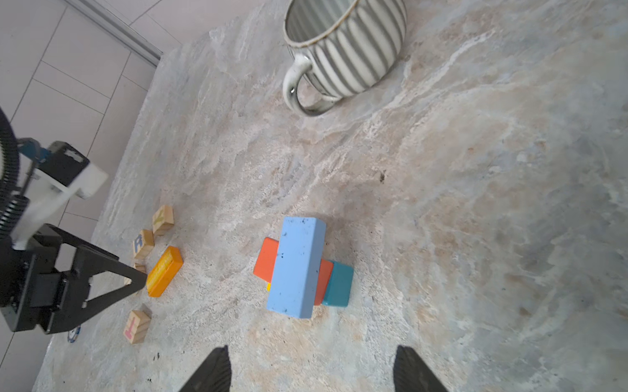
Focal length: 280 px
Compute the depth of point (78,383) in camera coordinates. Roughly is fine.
41cm.

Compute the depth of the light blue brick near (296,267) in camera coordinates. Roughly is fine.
18cm.

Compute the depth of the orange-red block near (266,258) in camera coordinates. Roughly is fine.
22cm.

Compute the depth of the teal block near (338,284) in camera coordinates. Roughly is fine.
21cm.

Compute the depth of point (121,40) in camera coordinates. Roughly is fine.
64cm.

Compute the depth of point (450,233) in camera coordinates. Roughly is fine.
19cm.

